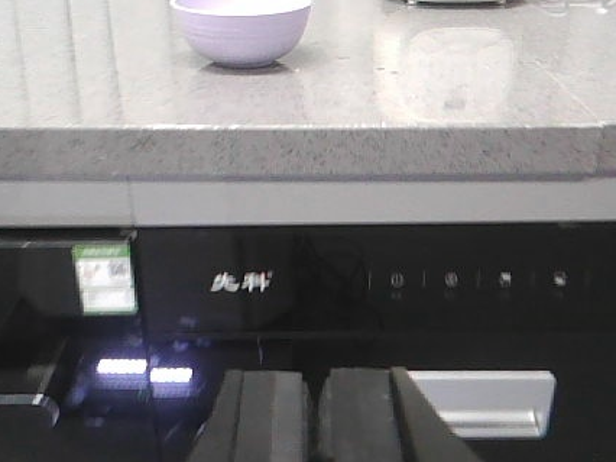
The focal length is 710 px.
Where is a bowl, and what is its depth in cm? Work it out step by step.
Pixel: (243, 29)
Edges: (181, 28), (304, 28)
Apparent span = 304 - 181 = 123 px
True span ≈ 11.4 cm
Distance from the camera = focal length · true span / apparent span = 710 · 11.4 / 123 = 65.8 cm
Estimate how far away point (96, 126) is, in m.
0.546
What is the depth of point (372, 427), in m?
0.102
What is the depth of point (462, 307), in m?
0.637
